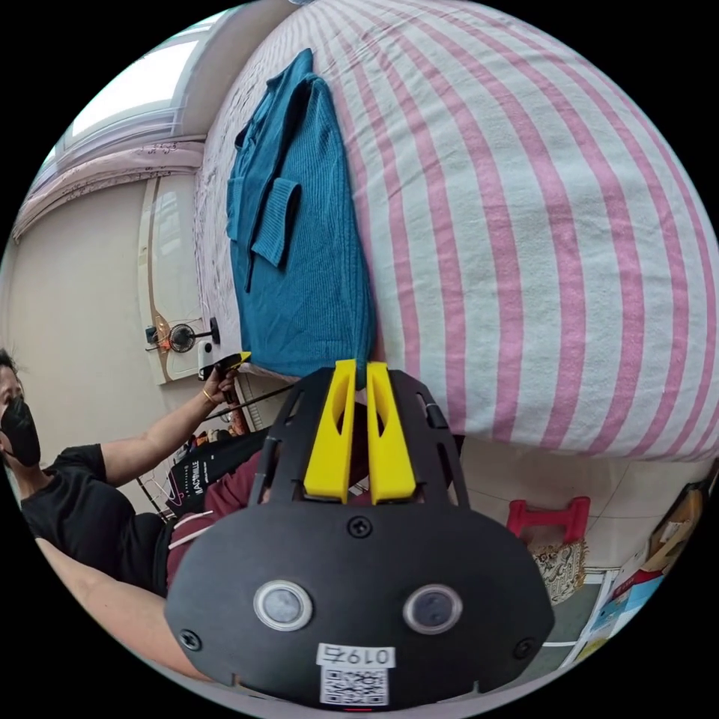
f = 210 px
the spot at 335,306 ↔ the spot at 332,326 distance (millimetres) = 26
the spot at 383,244-the spot at 424,199 closer to camera = spot at 424,199
the spot at 335,306 range from camera (millimetres) = 247
